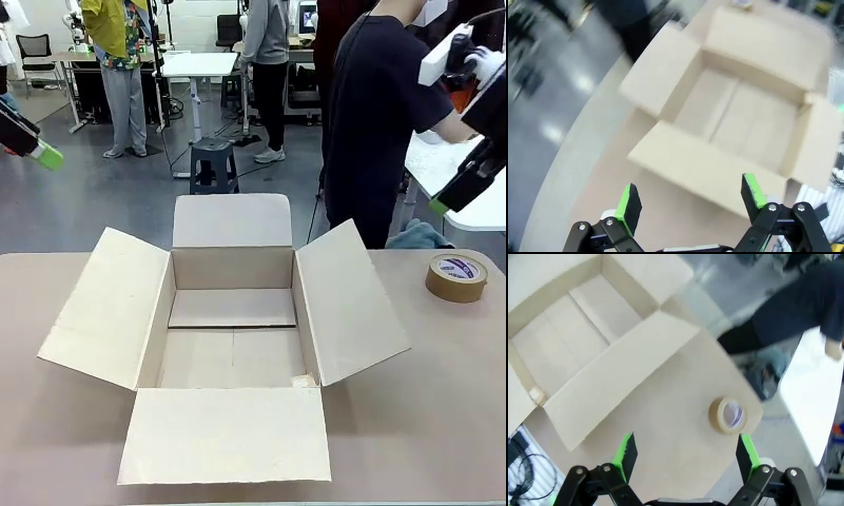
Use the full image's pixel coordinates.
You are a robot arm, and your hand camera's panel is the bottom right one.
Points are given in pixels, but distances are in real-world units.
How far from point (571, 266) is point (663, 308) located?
30.4 centimetres

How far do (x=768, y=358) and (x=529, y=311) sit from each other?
4.758 feet

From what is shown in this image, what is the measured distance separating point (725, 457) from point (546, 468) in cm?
58.9

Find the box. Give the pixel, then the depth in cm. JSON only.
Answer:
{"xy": [566, 338], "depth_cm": 43.1}

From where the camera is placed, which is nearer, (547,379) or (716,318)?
(547,379)

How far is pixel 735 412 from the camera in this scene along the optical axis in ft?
1.876

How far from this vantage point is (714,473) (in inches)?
20.86

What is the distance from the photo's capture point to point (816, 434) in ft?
2.378

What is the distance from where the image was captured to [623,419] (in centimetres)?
46.3

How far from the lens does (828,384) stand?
856 mm

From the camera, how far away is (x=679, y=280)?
397mm

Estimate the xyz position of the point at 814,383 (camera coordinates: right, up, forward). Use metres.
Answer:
(0.687, 0.002, 0.784)

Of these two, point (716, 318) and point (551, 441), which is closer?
point (551, 441)

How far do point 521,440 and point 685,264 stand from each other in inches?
28.00

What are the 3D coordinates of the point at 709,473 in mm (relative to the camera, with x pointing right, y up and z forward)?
(94, -270, 525)

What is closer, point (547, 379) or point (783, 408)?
point (547, 379)

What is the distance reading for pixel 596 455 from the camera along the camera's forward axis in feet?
1.375

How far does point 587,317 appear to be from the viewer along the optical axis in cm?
45.9
